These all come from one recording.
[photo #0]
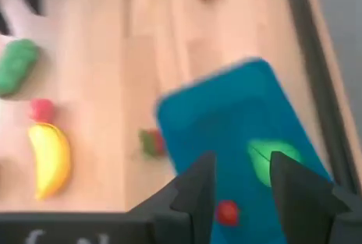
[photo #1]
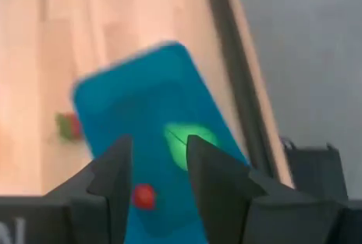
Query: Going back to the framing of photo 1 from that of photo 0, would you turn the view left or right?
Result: Right
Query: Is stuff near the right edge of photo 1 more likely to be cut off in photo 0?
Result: Yes
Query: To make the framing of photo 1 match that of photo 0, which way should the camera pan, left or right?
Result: Left
